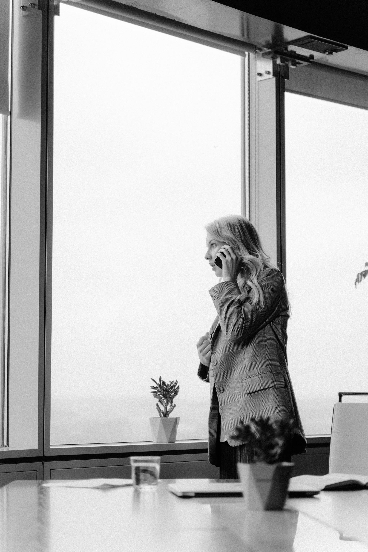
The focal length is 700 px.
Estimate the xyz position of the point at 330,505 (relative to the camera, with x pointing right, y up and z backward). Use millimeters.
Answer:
(360, -564, -1720)

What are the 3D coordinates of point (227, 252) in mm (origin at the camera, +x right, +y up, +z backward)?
(186, 101, -2982)

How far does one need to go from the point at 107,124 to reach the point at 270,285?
146cm

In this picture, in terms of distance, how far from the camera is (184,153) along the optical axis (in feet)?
13.1

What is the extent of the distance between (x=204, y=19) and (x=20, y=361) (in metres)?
2.12

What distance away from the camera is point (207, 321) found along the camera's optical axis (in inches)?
158

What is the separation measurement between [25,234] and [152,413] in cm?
117

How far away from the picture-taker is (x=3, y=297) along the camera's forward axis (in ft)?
11.2

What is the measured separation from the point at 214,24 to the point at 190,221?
112 centimetres

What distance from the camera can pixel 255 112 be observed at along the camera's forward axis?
4328 millimetres

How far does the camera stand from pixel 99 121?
3.72 meters

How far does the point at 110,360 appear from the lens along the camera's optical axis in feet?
12.0

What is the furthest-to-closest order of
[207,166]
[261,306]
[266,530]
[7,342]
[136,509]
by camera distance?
1. [207,166]
2. [7,342]
3. [261,306]
4. [136,509]
5. [266,530]

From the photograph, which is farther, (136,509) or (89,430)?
(89,430)

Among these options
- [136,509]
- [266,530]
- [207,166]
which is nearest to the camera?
[266,530]

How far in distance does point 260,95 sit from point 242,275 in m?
1.75

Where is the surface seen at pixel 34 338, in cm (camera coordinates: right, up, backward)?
(-71, -30, -332)

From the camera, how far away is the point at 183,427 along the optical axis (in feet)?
12.6

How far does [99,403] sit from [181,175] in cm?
135

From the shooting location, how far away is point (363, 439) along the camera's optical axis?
2773 mm

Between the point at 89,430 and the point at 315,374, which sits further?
the point at 315,374

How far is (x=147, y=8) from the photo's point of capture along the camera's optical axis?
378 cm

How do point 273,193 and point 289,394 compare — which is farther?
point 273,193
